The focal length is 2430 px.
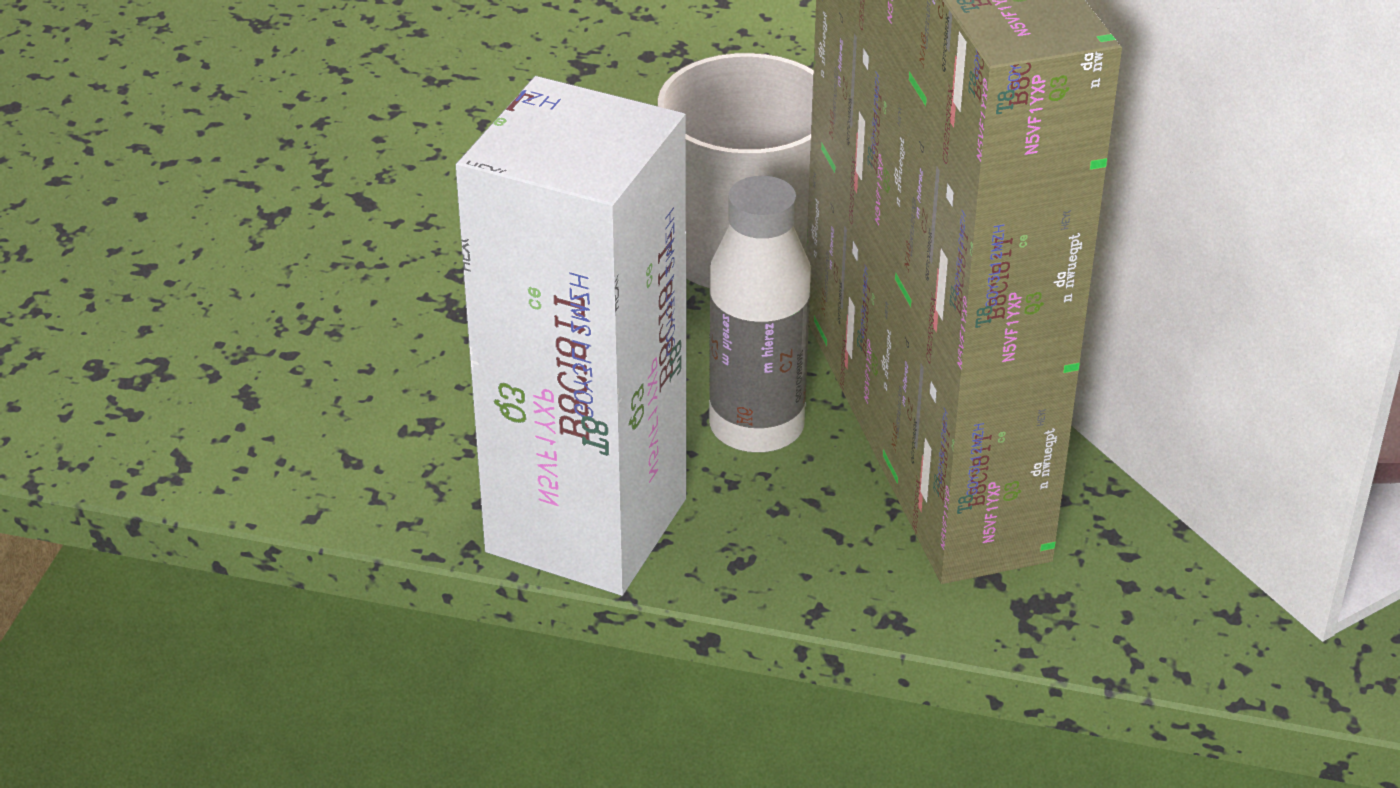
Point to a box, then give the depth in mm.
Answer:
(577, 328), 991 mm

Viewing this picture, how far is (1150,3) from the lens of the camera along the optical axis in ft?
3.299

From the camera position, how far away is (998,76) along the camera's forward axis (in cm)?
91.4

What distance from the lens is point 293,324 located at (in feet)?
4.027

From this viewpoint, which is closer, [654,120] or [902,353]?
[654,120]

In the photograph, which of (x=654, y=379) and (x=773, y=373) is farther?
(x=773, y=373)

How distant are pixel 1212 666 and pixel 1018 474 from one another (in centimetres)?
11.7

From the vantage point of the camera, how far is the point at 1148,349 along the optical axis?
109.4cm

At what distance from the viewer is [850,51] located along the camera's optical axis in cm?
107.6

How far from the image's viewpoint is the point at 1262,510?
1.065 meters

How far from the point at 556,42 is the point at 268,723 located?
0.808 m

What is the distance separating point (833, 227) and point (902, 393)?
10.3cm

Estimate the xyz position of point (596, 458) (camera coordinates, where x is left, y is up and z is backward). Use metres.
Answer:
(0.044, -0.027, -1.033)

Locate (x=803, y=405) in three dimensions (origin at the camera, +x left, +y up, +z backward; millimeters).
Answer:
(-49, -5, -1156)

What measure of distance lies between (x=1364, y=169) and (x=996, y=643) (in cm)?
26.5

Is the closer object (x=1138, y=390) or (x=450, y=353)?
(x=1138, y=390)

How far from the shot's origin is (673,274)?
1.029m

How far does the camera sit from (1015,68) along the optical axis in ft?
2.997
